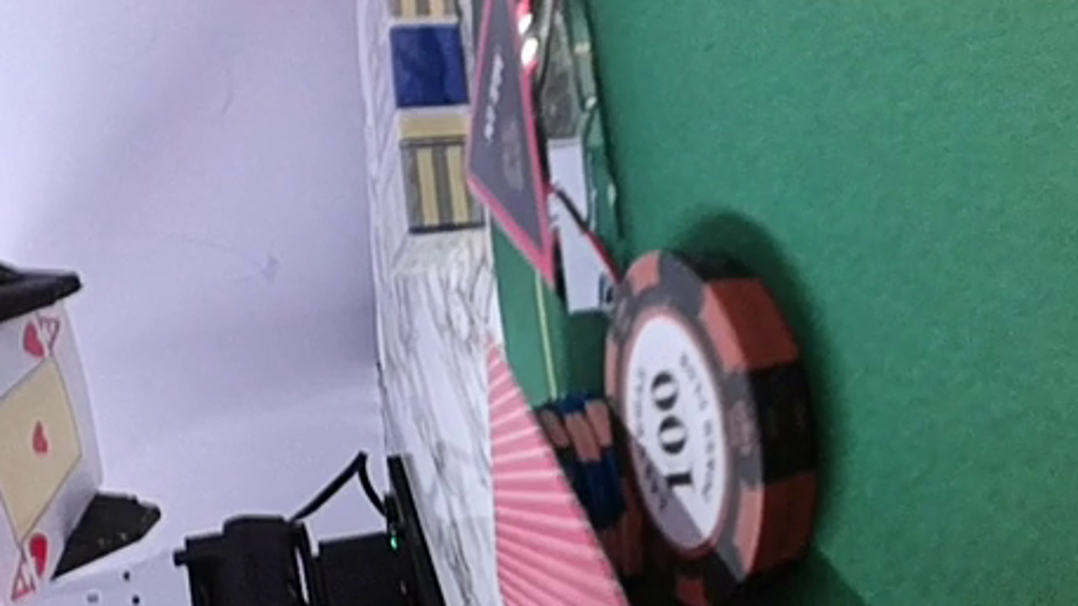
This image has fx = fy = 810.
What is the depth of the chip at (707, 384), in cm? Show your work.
True size ≈ 3.4 cm
Edges: (671, 252), (761, 579)
Size in the image = √((761 - 671)² + (579 - 252)²) = 339 px
Depth = focal length · true size / size in the image = 810 · 3.4 / 339 = 8.1 cm
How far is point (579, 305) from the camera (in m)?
0.113
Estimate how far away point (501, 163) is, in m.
0.130
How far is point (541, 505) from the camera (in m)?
0.117
